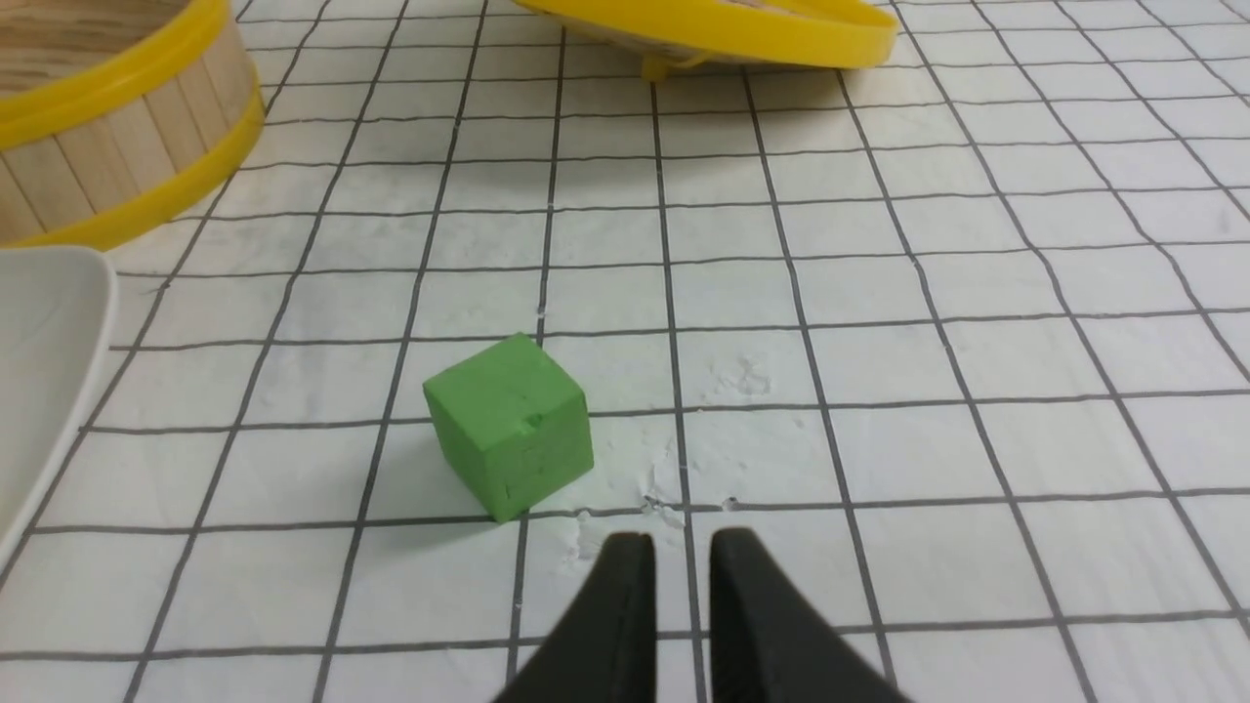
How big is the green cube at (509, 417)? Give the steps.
Actual span ≈ 4.7 cm
Edges: (470, 357), (556, 490)
Apparent span = √((556 - 470)² + (490 - 357)²) = 158 px
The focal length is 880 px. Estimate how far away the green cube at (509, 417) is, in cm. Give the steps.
Distance from the camera = focal length · actual span / apparent span = 880 · 4.7 / 158 = 26.2 cm
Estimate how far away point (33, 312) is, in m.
0.314
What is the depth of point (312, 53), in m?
0.492
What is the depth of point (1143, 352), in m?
0.307
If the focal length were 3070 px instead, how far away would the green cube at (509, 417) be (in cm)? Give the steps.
Distance from the camera = focal length · actual span / apparent span = 3070 · 4.7 / 158 = 91.3 cm
